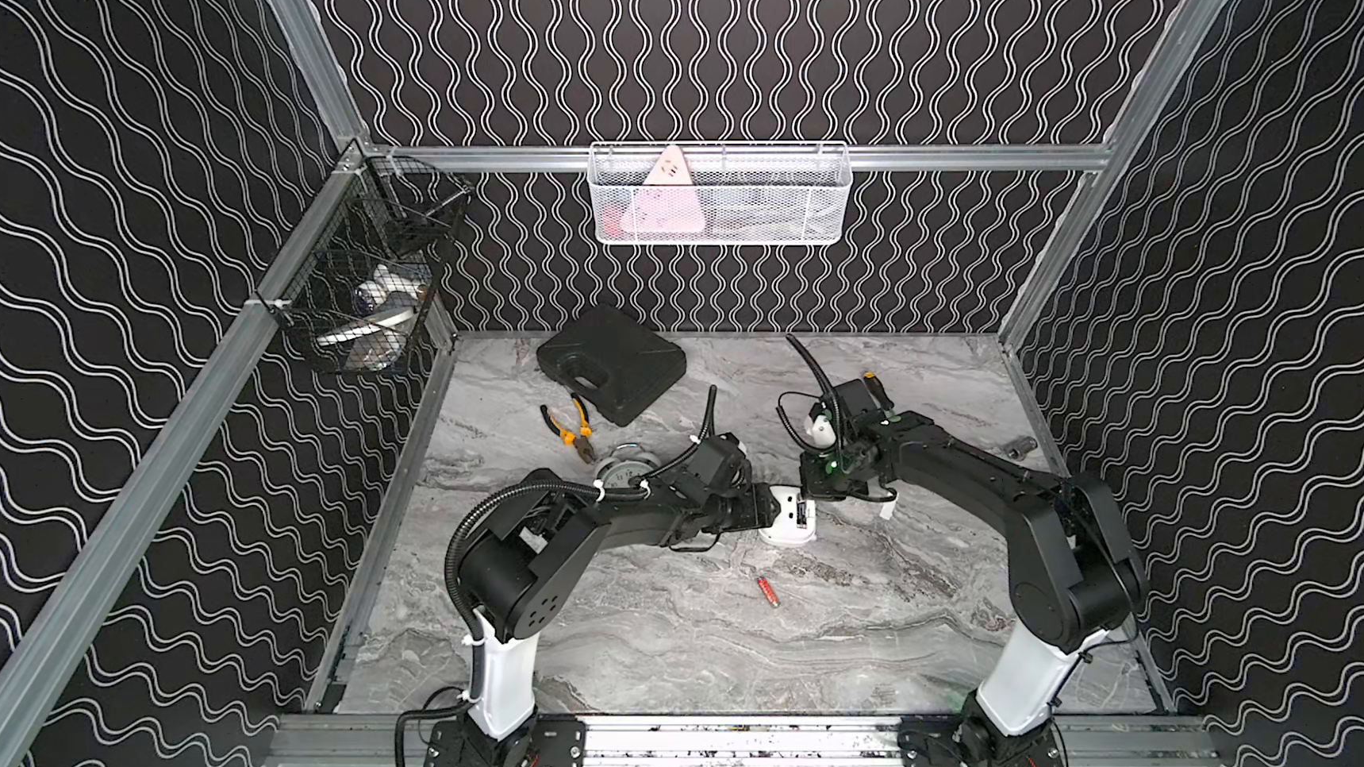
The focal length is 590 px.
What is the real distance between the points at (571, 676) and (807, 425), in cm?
49.6
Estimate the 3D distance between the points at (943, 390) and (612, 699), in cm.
80.7
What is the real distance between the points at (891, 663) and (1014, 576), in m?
0.379
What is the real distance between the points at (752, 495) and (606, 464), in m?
0.259
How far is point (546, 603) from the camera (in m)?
0.511
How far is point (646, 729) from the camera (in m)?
0.790
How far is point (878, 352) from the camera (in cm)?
121.2
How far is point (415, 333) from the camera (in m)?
0.754
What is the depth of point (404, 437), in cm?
112.1
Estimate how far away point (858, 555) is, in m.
0.937
